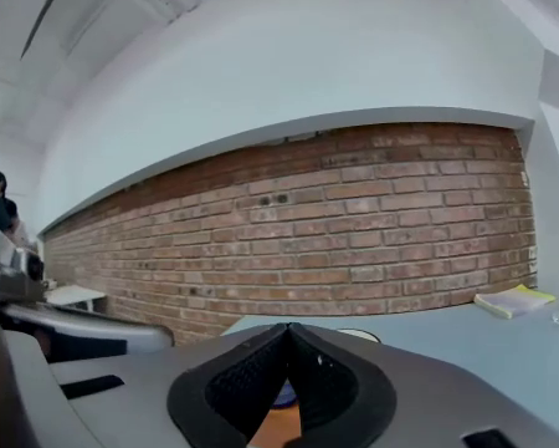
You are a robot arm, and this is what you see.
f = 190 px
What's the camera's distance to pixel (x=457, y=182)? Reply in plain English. Estimated at 19.7 in.
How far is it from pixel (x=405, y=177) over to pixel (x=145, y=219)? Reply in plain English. Just about 47.6 in.
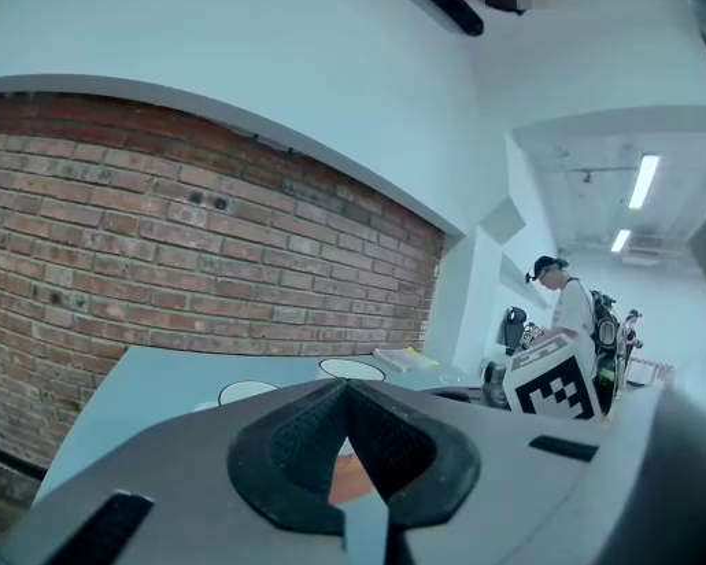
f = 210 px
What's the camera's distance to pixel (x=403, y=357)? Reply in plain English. Estimated at 33.6 in.
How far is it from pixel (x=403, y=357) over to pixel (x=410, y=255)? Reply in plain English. Just about 18.0 in.
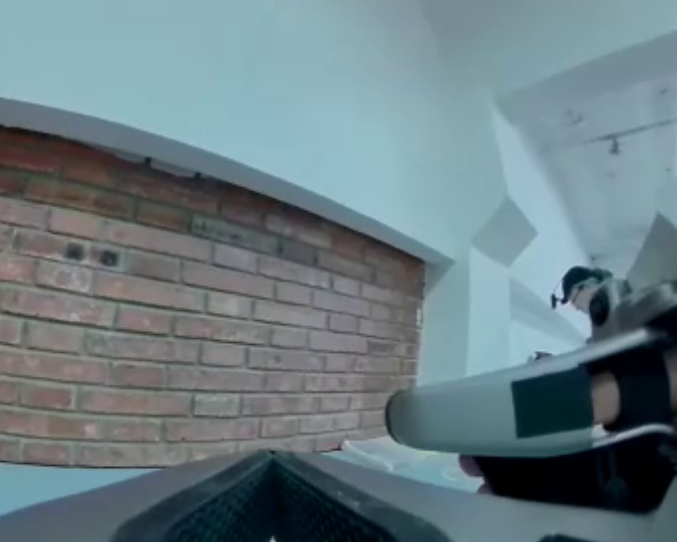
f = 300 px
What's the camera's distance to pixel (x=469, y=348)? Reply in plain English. Estimated at 39.0 in.
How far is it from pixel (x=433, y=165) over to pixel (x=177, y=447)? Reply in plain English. Just about 45.6 in.
